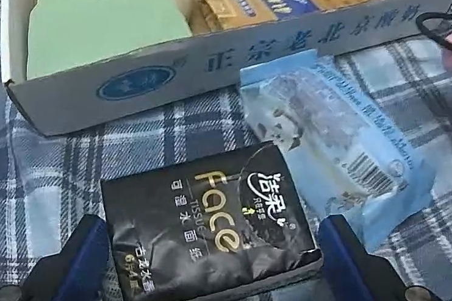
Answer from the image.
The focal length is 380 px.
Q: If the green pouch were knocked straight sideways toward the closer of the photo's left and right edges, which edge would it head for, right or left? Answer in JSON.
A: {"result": "left"}
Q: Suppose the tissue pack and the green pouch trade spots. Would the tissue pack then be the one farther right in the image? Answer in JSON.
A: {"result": "no"}
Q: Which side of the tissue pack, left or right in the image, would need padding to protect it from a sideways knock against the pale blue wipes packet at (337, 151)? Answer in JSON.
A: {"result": "right"}
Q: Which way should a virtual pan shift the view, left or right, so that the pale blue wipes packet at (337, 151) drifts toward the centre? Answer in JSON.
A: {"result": "right"}
